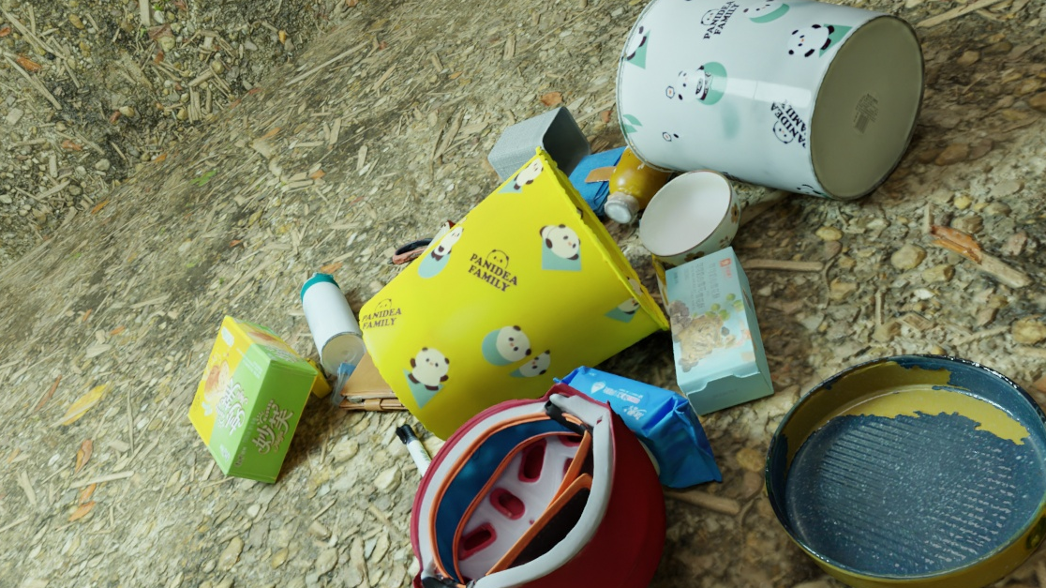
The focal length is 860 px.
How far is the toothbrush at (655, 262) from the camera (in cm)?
98.2
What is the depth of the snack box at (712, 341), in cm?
83.7
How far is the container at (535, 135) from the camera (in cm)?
125.6
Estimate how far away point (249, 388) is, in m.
1.104
